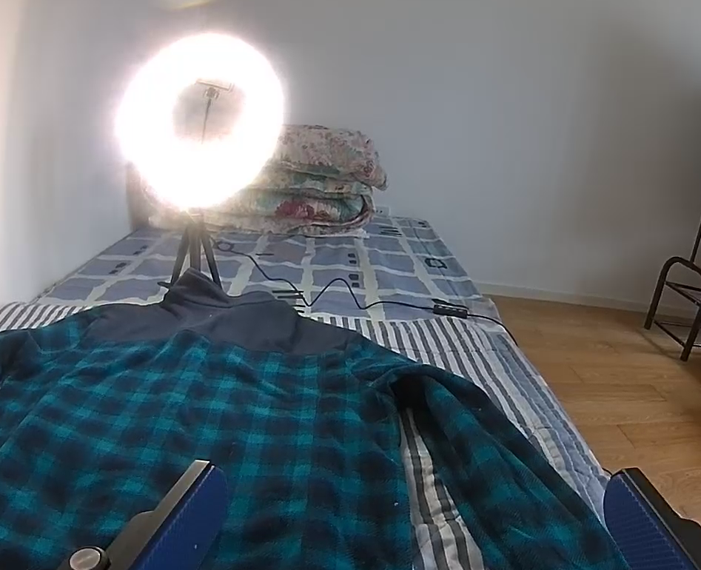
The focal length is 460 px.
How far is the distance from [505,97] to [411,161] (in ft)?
1.585

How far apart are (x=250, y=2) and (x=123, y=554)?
6.374 feet

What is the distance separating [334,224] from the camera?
1.386 m

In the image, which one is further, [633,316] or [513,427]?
[633,316]

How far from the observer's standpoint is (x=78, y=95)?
88.7 centimetres

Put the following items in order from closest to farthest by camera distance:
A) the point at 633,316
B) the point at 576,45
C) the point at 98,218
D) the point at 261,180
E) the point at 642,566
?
1. the point at 642,566
2. the point at 98,218
3. the point at 261,180
4. the point at 576,45
5. the point at 633,316

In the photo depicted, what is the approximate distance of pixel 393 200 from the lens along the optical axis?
6.091ft

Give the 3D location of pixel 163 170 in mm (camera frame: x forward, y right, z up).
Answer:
(761, -342, 212)

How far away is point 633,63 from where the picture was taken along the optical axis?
1.600 metres

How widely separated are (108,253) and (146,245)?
0.387 ft

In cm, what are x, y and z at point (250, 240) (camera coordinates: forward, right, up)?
(128.6, -28.9, 13.1)

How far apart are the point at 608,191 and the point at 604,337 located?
0.688 m

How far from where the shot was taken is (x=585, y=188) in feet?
5.974

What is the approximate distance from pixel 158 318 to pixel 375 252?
0.696 metres

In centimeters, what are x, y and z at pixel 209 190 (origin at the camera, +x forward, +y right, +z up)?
(79.1, -25.9, 17.4)

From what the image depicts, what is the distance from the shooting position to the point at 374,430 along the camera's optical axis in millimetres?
498

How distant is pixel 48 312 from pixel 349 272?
27.28 inches

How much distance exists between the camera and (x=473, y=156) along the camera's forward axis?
1791mm

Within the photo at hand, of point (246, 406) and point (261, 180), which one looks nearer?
point (246, 406)

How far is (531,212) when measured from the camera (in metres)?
1.866

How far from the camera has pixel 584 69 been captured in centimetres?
163.3

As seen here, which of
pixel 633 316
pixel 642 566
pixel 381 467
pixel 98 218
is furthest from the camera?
pixel 633 316

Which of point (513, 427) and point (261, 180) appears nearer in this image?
point (513, 427)
